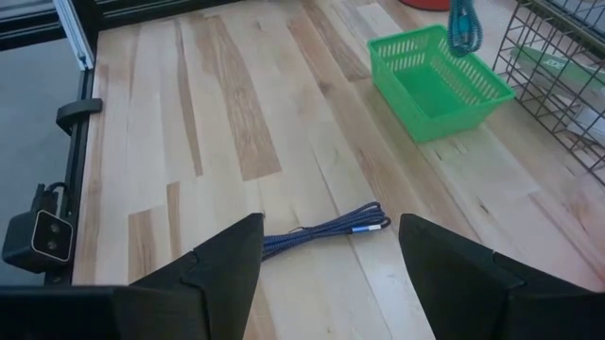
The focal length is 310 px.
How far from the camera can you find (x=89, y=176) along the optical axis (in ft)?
1.21

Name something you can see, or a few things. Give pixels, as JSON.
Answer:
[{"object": "blue cable", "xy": [325, 229]}]

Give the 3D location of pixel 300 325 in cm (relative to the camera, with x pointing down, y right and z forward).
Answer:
(13.6, -0.3, 27.0)

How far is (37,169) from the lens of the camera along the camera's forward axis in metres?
0.38

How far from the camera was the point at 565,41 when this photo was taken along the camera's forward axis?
0.47 metres

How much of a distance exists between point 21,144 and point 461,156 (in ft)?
1.87

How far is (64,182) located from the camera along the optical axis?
0.37 m

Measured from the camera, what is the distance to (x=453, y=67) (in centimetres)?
40.4

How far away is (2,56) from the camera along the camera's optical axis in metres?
0.52

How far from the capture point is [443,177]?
0.35 m

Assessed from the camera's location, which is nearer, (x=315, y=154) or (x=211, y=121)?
(x=315, y=154)

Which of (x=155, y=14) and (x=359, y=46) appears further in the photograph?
(x=155, y=14)

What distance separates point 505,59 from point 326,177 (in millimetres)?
328

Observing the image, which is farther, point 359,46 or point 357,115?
point 359,46

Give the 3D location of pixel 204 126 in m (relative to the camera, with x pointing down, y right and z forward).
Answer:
(-0.061, -0.131, 0.407)

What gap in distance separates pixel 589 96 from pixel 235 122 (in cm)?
40.4

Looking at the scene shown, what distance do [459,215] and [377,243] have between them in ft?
0.31

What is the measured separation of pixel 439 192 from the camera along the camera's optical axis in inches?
13.22
